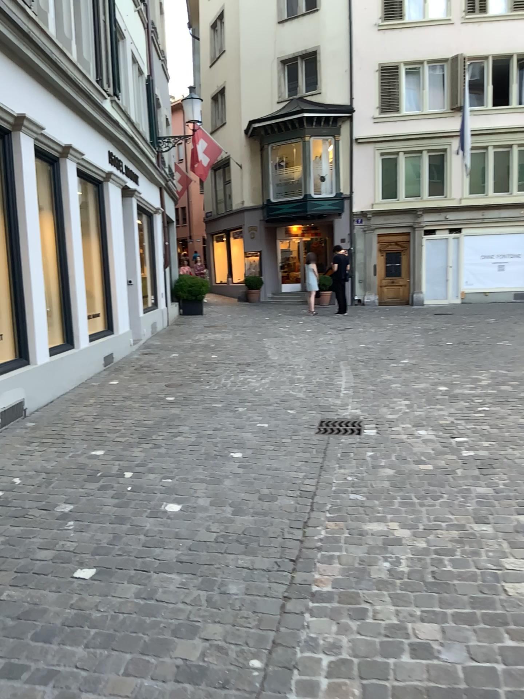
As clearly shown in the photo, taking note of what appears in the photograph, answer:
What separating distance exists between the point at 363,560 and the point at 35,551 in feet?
4.95

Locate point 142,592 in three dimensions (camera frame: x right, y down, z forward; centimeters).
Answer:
(-48, 101, 235)

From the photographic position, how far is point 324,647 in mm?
2018

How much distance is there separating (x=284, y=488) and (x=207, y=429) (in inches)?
53.4

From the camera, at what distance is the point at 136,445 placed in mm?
4262

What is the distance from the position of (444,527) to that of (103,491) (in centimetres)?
190

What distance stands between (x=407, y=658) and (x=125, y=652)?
0.95 metres

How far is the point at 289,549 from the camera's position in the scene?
8.92 feet

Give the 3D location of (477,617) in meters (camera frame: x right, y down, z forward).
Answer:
(0.79, 1.01, 2.13)

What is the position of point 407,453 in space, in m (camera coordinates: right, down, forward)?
(1.00, 0.76, 3.98)

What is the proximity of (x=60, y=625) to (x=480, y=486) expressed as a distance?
91.3 inches

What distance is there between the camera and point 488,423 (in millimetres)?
4465

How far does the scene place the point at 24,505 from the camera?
322cm

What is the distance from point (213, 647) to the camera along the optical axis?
2029 millimetres

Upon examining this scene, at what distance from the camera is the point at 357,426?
465 centimetres

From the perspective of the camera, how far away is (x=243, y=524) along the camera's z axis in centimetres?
298

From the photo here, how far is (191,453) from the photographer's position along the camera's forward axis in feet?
13.4
